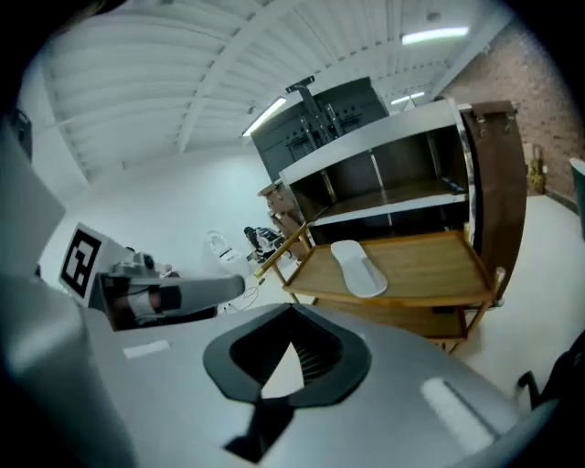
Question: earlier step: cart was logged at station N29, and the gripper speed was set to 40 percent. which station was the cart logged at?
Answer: the cart was logged at station N29.

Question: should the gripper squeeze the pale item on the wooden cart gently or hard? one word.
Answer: gently

Question: Which lies at the greater depth: pixel 219,213 or pixel 334,306? Tell me briefly.
Answer: The more distant is pixel 219,213.

Question: What's the camera depth reading for pixel 220,152? Tell me briefly.
Answer: Estimated at 2.69 meters.

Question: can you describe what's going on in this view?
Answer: it's a fisheye view of a bright indoor room with white walls, a ribbed ceiling and a brick wall on the right. a wooden cart with a pale, sole-shaped item on top stands in front of a dark open cabinet. parts of a robot, including a dark gripper, fill the foreground.

Question: Of pixel 239,261 and the slipper at 357,268, which is a longer way from the camera? Tell me briefly.
Answer: The more distant is pixel 239,261.

Question: what is distance of pixel 331,173 to the camera
Tell me briefly.
Answer: The camera is 0.97 meters from pixel 331,173.

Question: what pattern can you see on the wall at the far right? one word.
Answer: brick

